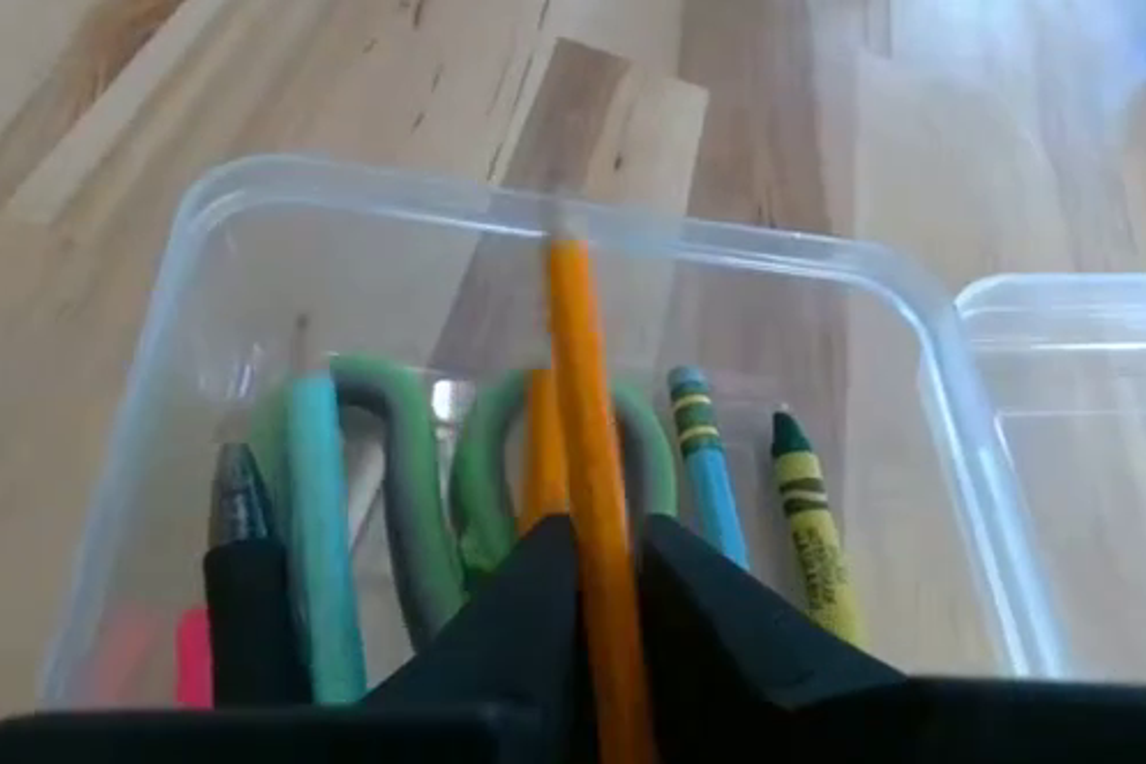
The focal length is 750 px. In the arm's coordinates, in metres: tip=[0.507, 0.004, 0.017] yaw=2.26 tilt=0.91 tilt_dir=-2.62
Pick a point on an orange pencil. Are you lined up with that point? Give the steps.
Orange pencil: at (598, 499)
Spot straight below the gripper: (572, 577)
Offset right in the image ≈ -0.007 m, ignoring height (the point only appears right of the landing spot because of the viewpoint)
Offset up in the image ≈ -0.002 m
Image right, in the arm's axes = (cos(yaw), sin(yaw)) = (cos(2.26), sin(2.26)) = (-0.636, 0.772)
Image up, in the arm's axes = (-sin(yaw), cos(yaw)) = (-0.772, -0.636)
Move = offset right × image right + offset up × image up = -0.007 × (-0.636, 0.772) + (-0.002) × (-0.772, -0.636) = (0.006, -0.004) m
New position = tip + move = (0.507, 0.004) + (0.006, -0.004) = (0.513, 0.000) m
Length of the move = √(0.006² + (-0.004)²) = 0.007 m
Lined up (within 0.02 m)? 0.007 < 0.02, so yes
